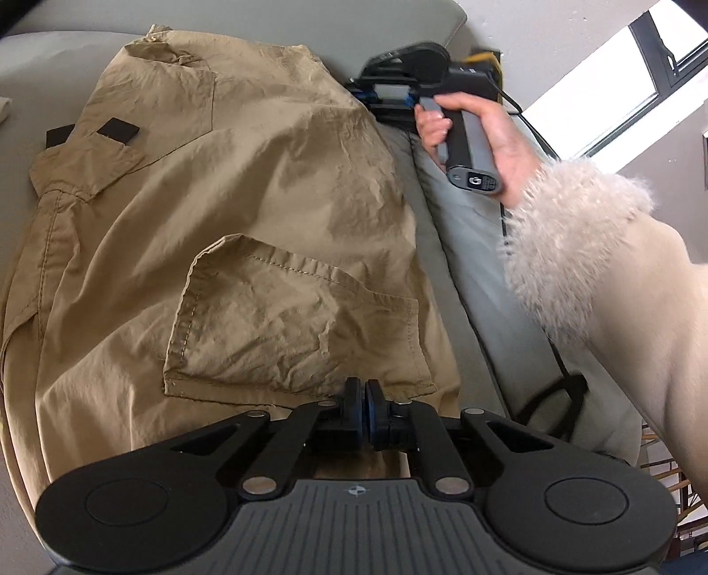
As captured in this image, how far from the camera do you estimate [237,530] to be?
0.046 meters

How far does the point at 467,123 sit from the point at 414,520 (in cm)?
30.0

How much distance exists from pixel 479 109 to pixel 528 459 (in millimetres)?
286

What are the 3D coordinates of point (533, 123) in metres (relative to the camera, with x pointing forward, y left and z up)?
(0.772, -0.524, 0.569)

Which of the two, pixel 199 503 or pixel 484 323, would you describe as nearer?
pixel 199 503

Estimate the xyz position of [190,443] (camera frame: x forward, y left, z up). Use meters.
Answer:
(0.074, 0.045, -0.034)

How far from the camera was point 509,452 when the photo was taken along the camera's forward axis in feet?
0.225

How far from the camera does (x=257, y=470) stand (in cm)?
6.5

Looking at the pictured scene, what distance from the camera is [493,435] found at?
0.257 feet

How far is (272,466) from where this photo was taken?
6.6cm

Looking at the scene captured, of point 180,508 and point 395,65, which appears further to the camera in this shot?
point 395,65

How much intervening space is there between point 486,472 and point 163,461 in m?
0.077

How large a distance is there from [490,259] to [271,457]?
0.294 meters

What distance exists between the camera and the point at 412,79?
25.6cm

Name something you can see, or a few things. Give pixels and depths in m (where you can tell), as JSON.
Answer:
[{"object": "fluffy cream sleeve", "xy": [571, 239]}, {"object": "tan cargo garment", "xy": [248, 212]}, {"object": "black cable", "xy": [577, 387]}, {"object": "window", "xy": [620, 75]}, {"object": "grey seat cushion", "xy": [478, 248], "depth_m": 0.315}, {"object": "patch pocket", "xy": [292, 327]}]

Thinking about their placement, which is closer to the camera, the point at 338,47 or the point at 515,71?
the point at 338,47

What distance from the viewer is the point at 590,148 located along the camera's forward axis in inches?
33.89

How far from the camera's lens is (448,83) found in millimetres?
245
